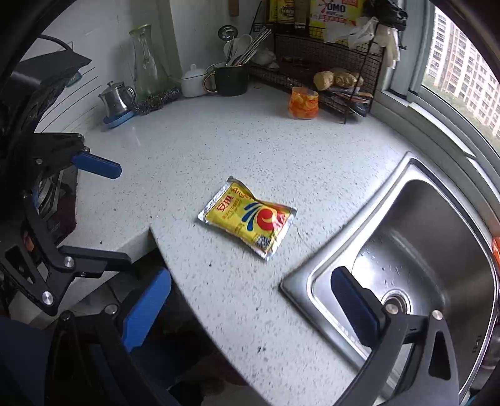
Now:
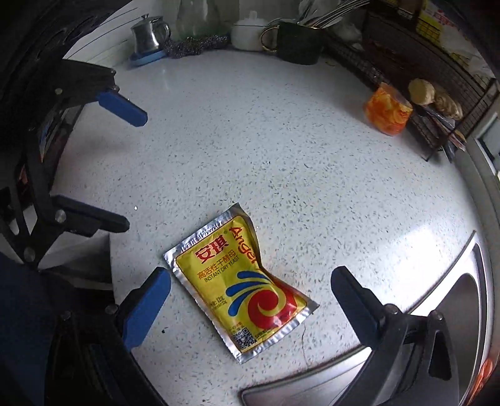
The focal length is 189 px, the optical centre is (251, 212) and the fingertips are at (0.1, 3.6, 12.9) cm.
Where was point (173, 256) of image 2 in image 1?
[203, 215]
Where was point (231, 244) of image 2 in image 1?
[235, 196]
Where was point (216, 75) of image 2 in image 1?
[182, 119]
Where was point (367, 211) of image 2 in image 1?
[306, 162]
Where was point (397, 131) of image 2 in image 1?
[314, 113]
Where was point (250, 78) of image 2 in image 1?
[206, 115]
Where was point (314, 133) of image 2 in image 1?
[260, 135]
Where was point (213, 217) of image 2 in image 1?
[219, 189]
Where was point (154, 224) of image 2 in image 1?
[183, 207]
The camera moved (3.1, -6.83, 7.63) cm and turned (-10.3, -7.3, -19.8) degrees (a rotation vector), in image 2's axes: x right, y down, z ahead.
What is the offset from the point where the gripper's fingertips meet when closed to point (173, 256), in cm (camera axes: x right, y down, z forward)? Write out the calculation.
Match in image 1: (203, 215)
Lens distortion: small
Corrected for the turn = (203, 215) rotated by (10.3, 7.3, 19.8) degrees = (234, 169)
Shift in y = 169 − 256 = -87 px
Pixels from centre = 169 − 212 = -43 px
Depth = (focal length × move down − pixels from centre × move ahead) / shift = (189 × (-6.83) − (-43) × 7.63) / (-87) = (-1290.87 − (-328.09)) / (-87) = -962.78 / (-87) = 11.1 cm
Right of the camera ≈ -5.0 cm
Down from the camera ≈ 2.8 cm
From the fingertips = (right, down, depth) − fingertips = (-5.0, 2.8, 11.1) − (0.1, 3.6, 12.9) = (-5.1, -0.8, -1.8) cm
Between the fingers? no
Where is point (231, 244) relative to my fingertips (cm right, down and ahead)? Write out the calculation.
Match in image 1: (235, 196)
Lens distortion: small
Corrected for the turn = (235, 196) rotated by (10.3, 7.3, 19.8) degrees = (271, 161)
Shift in y = 161 − 244 = -83 px
Pixels from centre = 161 − 212 = -51 px
Depth = (focal length × move down − pixels from centre × move ahead) / shift = (189 × (-6.83) − (-51) × 7.63) / (-83) = (-1290.87 − (-389.13)) / (-83) = -901.74 / (-83) = 10.9 cm
Right of the camera = (x − centre x) × depth / focal length = (231 − 251) × 10.9 / 189 = -1.2 cm
Down from the camera = (y − centre y) × depth / focal length = (244 − 212) × 10.9 / 189 = 1.8 cm
From the fingertips = (right, down, depth) − fingertips = (-1.2, 1.8, 10.9) − (0.1, 3.6, 12.9) = (-1.3, -1.8, -2.0) cm
Between the fingers? no
